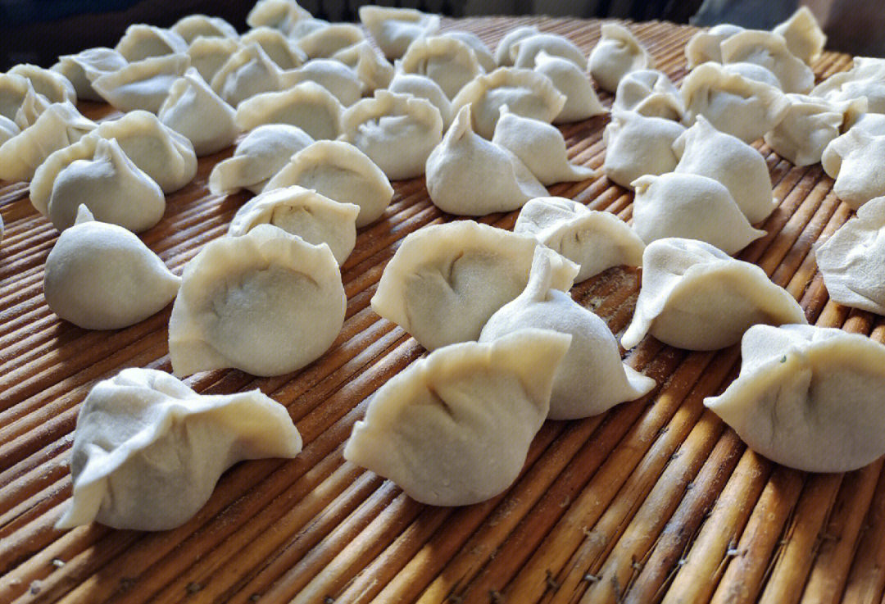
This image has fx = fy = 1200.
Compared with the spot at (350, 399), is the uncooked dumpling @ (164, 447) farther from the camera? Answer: No.
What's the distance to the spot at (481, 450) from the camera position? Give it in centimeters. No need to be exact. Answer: Roughly 32 cm.
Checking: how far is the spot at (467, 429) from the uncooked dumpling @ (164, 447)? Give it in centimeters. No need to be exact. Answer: Roughly 8 cm.
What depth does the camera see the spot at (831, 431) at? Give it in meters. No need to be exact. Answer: Roughly 0.33 m.
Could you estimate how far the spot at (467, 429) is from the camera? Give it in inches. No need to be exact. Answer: Roughly 13 in.
